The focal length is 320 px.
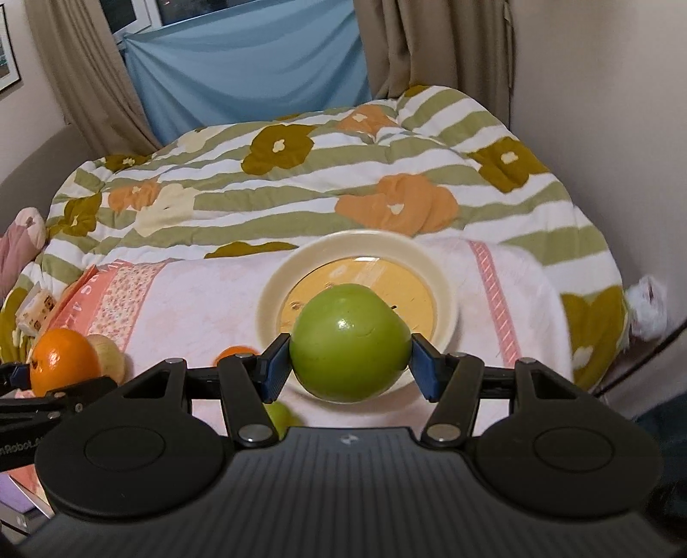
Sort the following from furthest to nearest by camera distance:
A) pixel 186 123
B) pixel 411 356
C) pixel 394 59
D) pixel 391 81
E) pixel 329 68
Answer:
pixel 186 123 → pixel 329 68 → pixel 391 81 → pixel 394 59 → pixel 411 356

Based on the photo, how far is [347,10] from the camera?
3.487ft

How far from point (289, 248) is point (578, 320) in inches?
23.88

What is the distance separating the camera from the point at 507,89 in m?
1.109

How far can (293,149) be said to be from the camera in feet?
2.983

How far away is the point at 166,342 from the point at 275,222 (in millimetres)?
454

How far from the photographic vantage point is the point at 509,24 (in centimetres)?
88.0

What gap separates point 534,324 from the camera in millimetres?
282

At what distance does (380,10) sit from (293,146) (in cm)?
63.3

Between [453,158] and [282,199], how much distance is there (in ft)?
1.511

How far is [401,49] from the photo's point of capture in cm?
96.4

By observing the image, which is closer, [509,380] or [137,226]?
[509,380]

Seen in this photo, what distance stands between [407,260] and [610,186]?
795 mm

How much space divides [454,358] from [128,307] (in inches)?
18.27

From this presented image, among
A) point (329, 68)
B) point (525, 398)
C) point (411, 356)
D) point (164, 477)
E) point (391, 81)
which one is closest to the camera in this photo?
point (164, 477)

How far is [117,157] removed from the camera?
3.954 feet

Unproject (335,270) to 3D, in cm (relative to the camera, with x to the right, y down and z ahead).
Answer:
(-1.4, 0.5, 37.0)

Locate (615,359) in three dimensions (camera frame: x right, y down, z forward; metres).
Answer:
(0.611, 0.214, 0.519)

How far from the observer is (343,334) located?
4.56 inches

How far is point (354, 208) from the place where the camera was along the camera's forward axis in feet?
2.427

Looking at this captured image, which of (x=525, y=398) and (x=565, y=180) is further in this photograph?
(x=565, y=180)

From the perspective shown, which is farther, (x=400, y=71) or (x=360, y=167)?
(x=400, y=71)

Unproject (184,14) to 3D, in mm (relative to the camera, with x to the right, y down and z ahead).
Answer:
(-760, -1168, 992)
